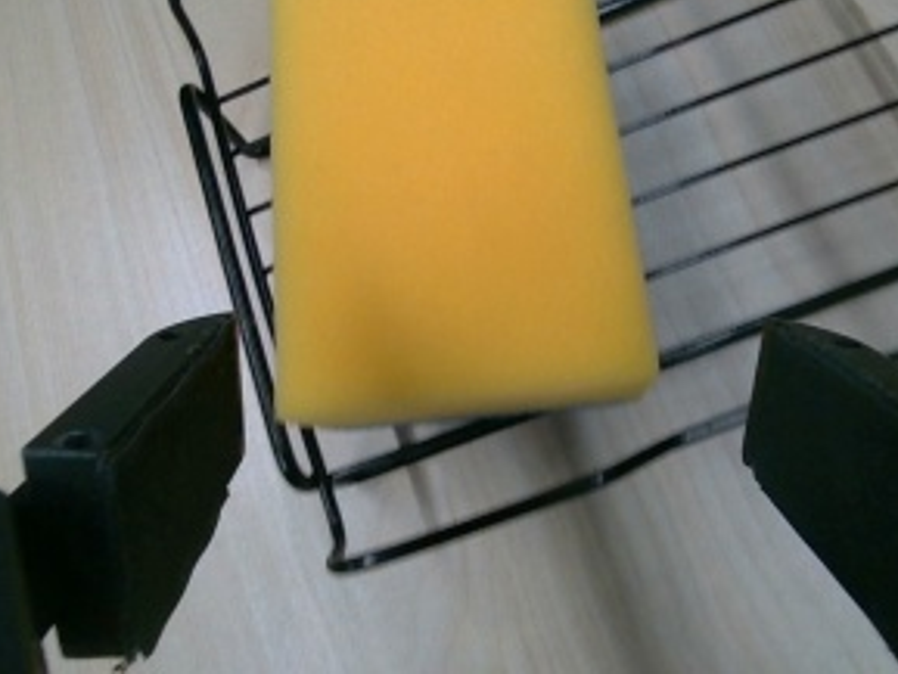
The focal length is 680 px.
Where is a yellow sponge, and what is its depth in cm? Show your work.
Position in the image: (464, 299)
Edge pixels: (277, 177), (622, 172)
Size in the image = sqrt((622 - 277)^2 + (177 - 172)^2) = 345 px
Real size ≈ 6.7 cm
Depth = focal length * real size / size in the image = 680 * 6.7 / 345 = 13.2 cm
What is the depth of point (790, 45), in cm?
19.3
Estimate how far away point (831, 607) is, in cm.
15.9
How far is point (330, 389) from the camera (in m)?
0.122
